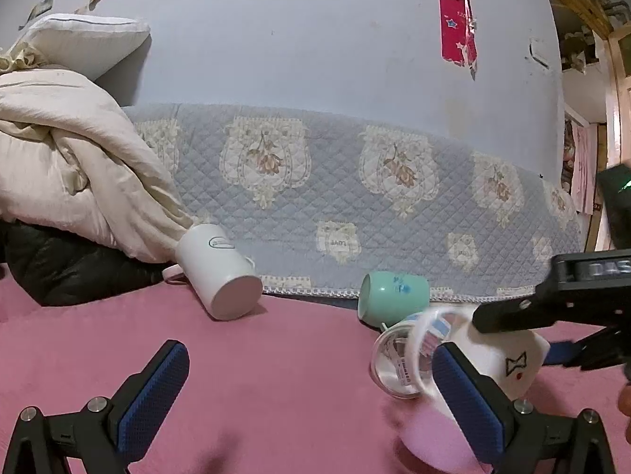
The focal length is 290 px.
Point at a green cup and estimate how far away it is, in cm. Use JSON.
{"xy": [389, 296], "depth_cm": 38.7}
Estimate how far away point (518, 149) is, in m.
0.679
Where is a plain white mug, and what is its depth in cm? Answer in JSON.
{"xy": [224, 279], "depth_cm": 31.6}
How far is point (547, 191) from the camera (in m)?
0.634
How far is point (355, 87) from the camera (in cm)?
63.3
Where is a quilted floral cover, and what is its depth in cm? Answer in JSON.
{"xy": [323, 198], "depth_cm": 58.4}
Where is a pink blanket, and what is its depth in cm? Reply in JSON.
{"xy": [276, 451], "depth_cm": 16.7}
